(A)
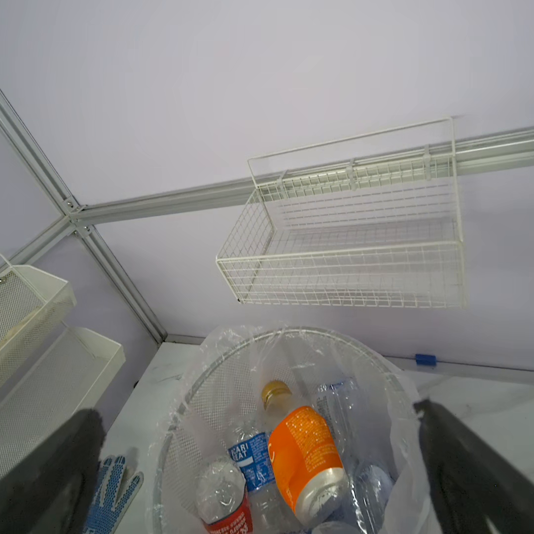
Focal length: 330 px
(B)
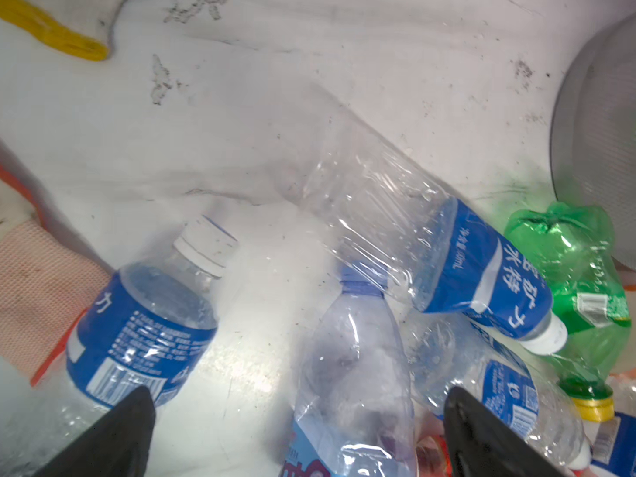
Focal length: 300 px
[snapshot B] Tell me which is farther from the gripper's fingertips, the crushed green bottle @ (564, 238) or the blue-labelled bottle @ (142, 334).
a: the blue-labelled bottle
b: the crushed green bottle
b: the crushed green bottle

